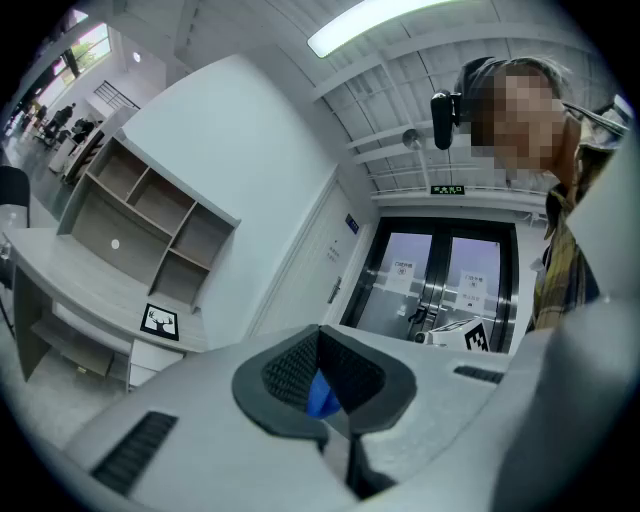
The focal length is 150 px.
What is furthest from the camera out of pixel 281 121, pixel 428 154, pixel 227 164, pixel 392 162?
pixel 392 162

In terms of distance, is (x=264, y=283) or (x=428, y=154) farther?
(x=428, y=154)

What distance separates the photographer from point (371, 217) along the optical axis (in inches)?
83.90

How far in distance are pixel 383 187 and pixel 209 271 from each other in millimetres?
2320

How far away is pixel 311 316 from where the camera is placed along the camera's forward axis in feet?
5.168

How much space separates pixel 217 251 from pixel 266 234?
361mm

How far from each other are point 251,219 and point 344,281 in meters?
1.324

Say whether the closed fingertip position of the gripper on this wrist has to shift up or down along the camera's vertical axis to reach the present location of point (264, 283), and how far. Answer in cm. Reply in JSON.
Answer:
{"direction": "down", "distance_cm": 16.2}

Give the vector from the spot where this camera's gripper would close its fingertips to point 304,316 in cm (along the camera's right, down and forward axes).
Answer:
(-14.8, 58.0, 139.1)

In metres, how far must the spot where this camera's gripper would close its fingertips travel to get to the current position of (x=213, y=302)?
1.058

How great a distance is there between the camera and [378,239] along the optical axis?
7.350 ft

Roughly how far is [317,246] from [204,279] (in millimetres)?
1003

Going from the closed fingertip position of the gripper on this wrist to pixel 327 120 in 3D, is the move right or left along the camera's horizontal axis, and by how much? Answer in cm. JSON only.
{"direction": "right", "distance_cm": 9.2}

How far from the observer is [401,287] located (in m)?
1.785

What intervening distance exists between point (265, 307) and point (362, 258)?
4.761ft

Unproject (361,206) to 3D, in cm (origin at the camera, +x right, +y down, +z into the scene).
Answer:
(57.2, -64.7, 189.7)

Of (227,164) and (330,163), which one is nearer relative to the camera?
(227,164)

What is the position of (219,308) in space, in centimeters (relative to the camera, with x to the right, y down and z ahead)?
(-66.9, 36.1, 89.3)

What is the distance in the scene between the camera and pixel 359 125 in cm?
136.4

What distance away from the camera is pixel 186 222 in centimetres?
68.2

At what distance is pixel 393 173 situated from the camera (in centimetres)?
173.4

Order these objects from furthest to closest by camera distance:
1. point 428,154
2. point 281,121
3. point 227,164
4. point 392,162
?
point 392,162 > point 428,154 > point 281,121 > point 227,164

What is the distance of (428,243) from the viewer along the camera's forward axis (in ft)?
5.968

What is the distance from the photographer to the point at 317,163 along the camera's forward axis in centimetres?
129.2

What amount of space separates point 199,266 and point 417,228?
8.405ft

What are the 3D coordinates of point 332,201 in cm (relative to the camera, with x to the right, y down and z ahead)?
(15.2, -56.8, 153.0)

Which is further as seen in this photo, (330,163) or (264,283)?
(330,163)
